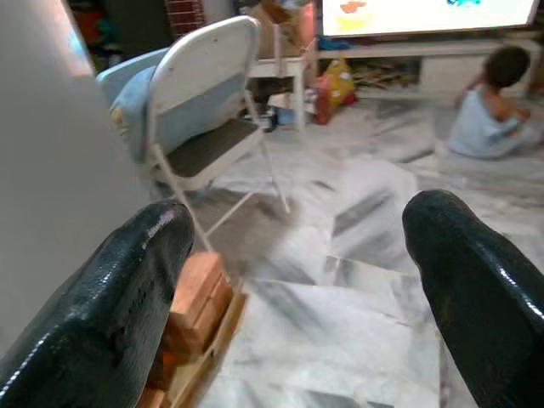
What depth does the camera see pixel column 405, row 285 at in m? Round it. Use a full sentence. By my estimate, pixel column 405, row 285 is 1.04 m from the camera.
What depth does the camera see pixel column 275, row 382 at in m? Round it. Use a full sentence. By my estimate, pixel column 275, row 382 is 0.86 m from the camera.
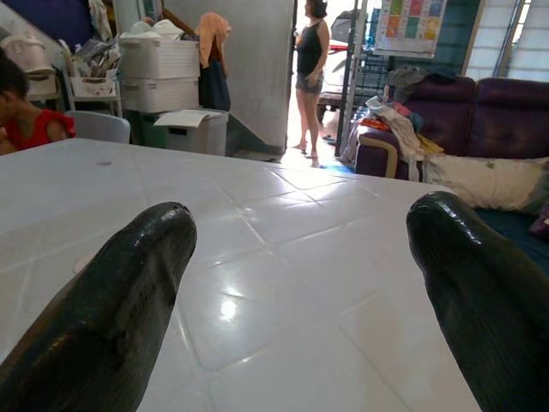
What depth does the camera see pixel column 268, row 240 at in m? Round it. Use a full sentence. By my estimate, pixel column 268, row 240 is 0.37 m from the camera.
What depth does the camera see pixel column 190, row 330 at in m? Round it. Use a full sentence. By my estimate, pixel column 190, row 330 is 0.24 m from the camera.
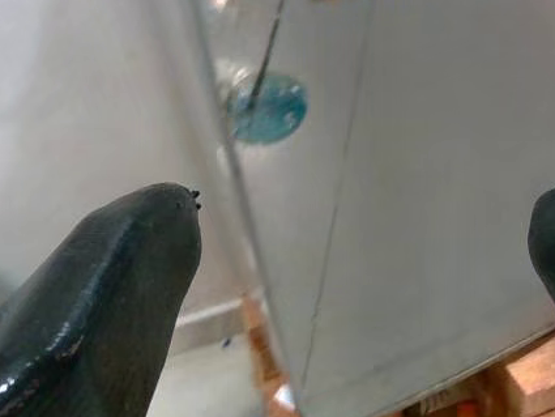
What depth does the camera see pixel column 468, row 37 at in m? Round it. Use a full sentence. By my estimate, pixel column 468, row 37 is 0.53 m from the camera.
What depth does the camera see pixel column 293, row 135 at in m? Round it. Use a full sentence. By my estimate, pixel column 293, row 135 is 0.52 m from the camera.
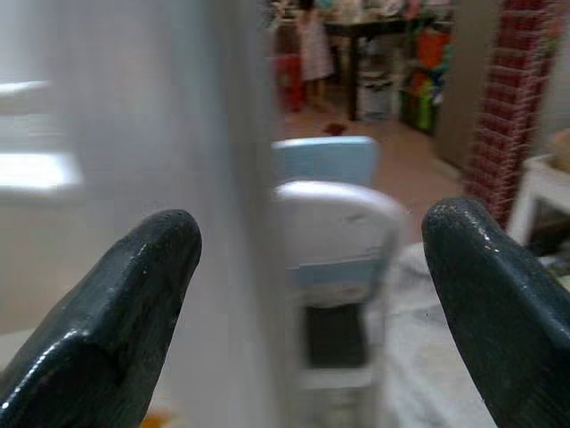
What depth does the camera see pixel column 521, row 96 at in m? Round it. Use a full sentence. By my estimate, pixel column 521, row 96 is 1.01 m from the camera.
What depth does the camera see pixel column 136, row 337 at in m? Round it. Use a full sentence. By my estimate, pixel column 136, row 337 is 0.06 m from the camera.
